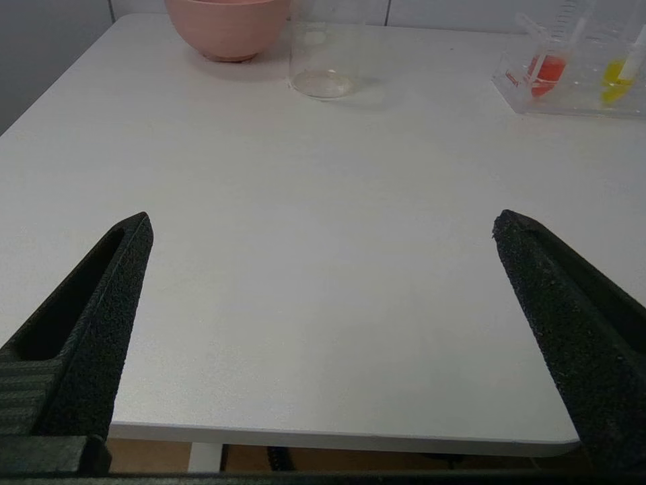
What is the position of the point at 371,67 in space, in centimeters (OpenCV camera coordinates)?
(5.6, -20.5, 51.0)

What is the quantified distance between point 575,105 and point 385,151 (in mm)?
232

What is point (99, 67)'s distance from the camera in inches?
18.28

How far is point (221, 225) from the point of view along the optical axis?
0.308m

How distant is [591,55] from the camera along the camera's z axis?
0.496 meters

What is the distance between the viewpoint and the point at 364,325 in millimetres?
259

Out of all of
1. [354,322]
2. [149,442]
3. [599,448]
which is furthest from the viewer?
[354,322]

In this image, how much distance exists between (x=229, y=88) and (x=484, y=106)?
0.879 ft

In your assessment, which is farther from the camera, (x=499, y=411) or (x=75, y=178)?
(x=75, y=178)

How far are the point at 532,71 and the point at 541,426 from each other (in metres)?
0.381

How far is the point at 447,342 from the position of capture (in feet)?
0.840

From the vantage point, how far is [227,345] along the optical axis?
0.240m

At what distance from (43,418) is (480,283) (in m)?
0.270

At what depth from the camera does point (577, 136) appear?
1.426ft

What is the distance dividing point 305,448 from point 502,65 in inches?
19.12

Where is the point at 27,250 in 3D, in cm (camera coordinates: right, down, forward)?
(-19.8, 0.5, 27.5)

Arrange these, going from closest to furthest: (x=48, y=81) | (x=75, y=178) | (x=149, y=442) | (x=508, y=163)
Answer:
(x=149, y=442) < (x=75, y=178) < (x=508, y=163) < (x=48, y=81)

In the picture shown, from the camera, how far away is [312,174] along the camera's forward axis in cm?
36.0

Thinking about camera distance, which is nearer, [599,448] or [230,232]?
[599,448]

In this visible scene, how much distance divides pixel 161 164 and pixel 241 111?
0.108 m

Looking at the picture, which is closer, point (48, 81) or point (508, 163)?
point (508, 163)

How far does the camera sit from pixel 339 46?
1.424 ft

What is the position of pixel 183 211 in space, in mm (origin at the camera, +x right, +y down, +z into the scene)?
(-104, -23, 315)
